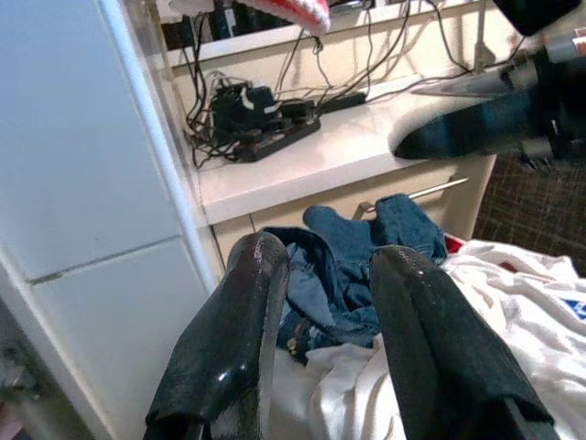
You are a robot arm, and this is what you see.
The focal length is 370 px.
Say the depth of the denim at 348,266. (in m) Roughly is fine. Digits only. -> 0.46
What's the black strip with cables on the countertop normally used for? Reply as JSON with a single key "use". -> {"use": "supplying power to several plugged-in devices"}
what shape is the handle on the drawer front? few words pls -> straight, slim bar
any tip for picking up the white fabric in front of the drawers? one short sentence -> Pinch a raised fold and lift slowly so it doesn't drag the blue clothing along with it.
